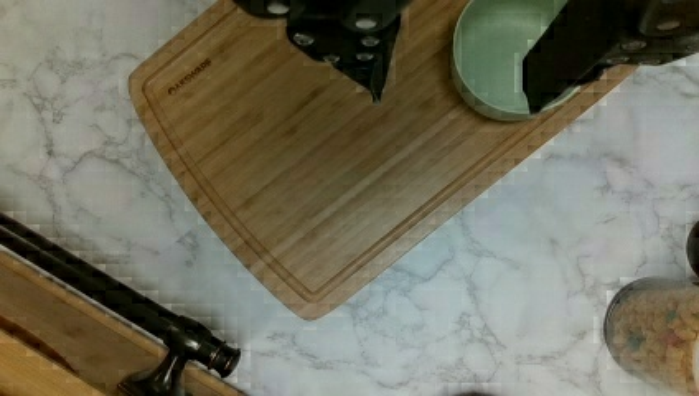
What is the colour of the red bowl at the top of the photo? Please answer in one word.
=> Green
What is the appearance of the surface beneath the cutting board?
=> White marble with grey veining
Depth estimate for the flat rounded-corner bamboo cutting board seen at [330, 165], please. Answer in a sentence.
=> It's 47.3cm away.
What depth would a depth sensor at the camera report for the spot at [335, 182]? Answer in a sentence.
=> The spot at [335, 182] sits about 47.2cm away.
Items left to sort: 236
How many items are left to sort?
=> 236 items
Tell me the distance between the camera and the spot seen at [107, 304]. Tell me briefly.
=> Roughly 39.8cm from the viewpoint.
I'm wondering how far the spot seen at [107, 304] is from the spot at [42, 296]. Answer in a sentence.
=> They're about 9.6cm apart.
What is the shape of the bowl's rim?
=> Round
